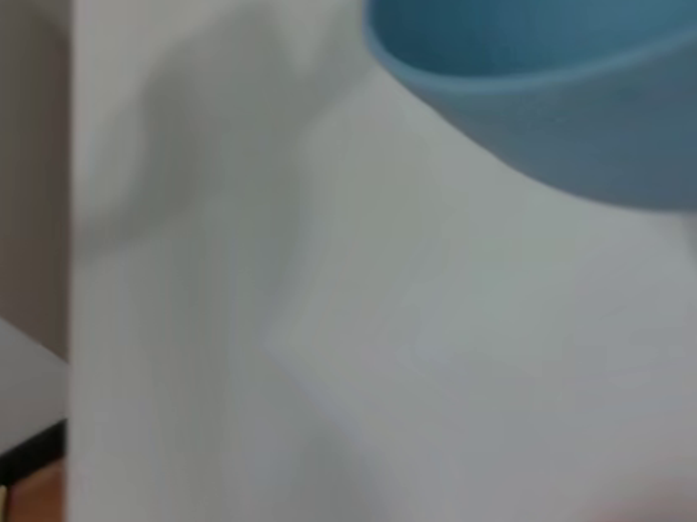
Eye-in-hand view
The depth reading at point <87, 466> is 371 mm.
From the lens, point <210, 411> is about 355 mm away.
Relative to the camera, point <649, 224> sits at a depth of 307 mm.
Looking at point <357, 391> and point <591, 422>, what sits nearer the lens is point <591, 422>.
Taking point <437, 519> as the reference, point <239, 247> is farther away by 111 mm.
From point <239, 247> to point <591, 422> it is 169 mm.
